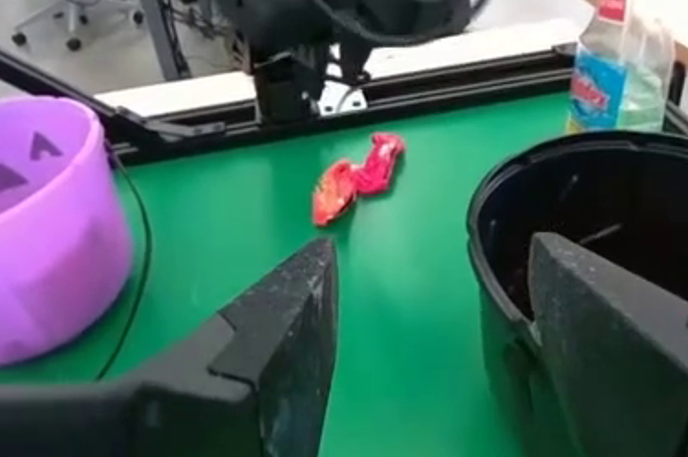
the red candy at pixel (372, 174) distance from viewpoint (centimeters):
54.3
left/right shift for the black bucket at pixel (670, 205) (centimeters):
16.8 to the right
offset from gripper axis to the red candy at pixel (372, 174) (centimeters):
1.3 to the left; 14.1 down
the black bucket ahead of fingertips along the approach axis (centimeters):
23.2
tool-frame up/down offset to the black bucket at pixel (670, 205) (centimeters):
9.1 down
